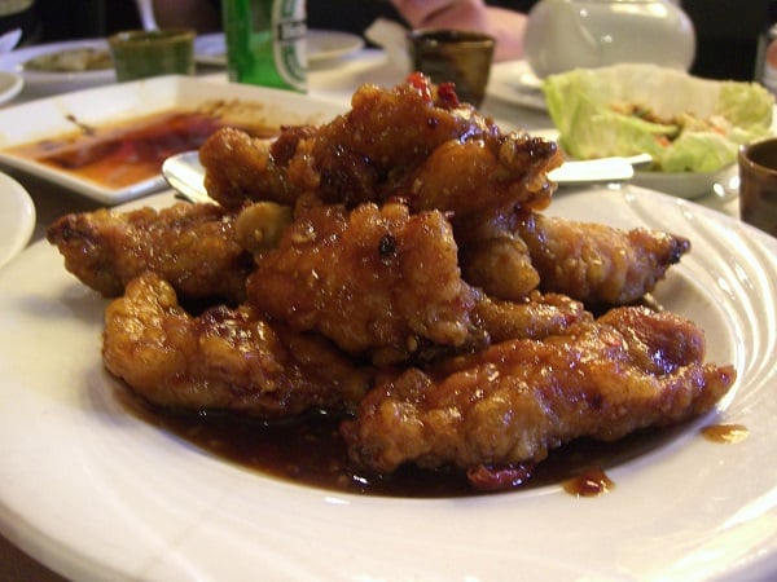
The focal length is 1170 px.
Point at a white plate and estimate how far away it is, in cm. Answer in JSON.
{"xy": [681, 180], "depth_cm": 62.9}
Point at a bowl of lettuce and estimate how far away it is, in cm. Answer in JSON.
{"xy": [657, 120], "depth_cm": 71.0}
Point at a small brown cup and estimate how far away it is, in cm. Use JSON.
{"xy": [153, 53], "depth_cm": 83.3}
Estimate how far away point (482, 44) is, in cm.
76.8
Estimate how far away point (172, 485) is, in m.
0.405
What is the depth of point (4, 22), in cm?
105.2
